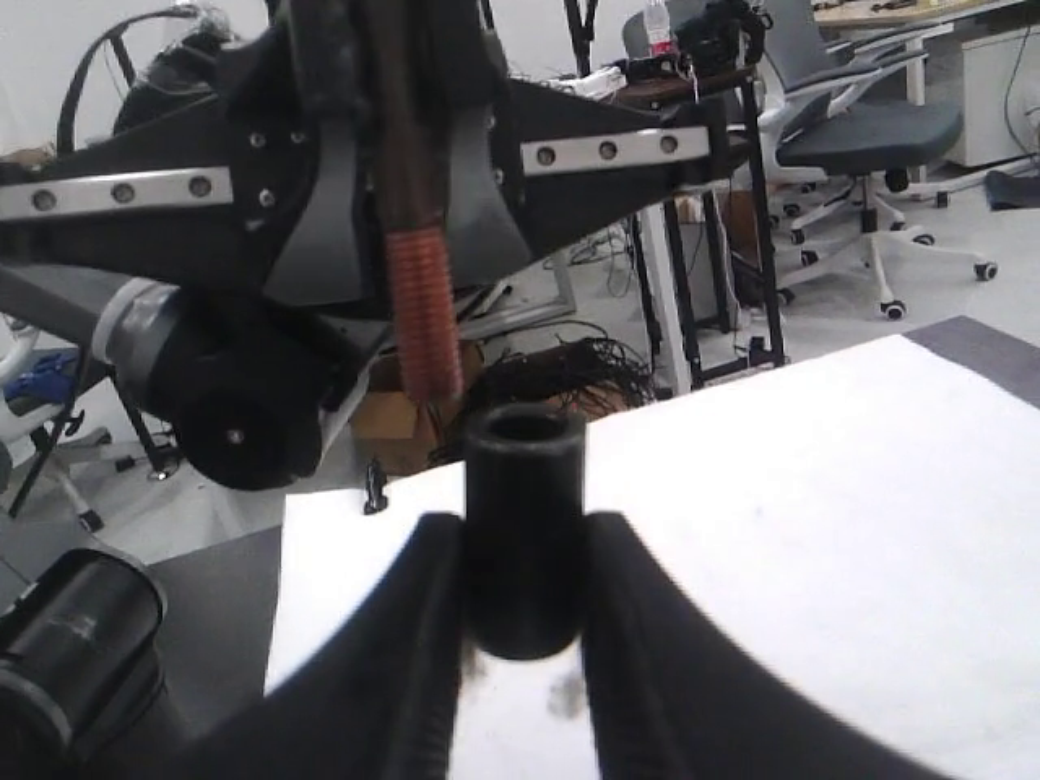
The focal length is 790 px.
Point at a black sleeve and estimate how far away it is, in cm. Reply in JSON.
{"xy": [524, 543], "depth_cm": 11.1}
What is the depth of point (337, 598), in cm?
61.1
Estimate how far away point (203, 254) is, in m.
0.171
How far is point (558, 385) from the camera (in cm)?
214.1
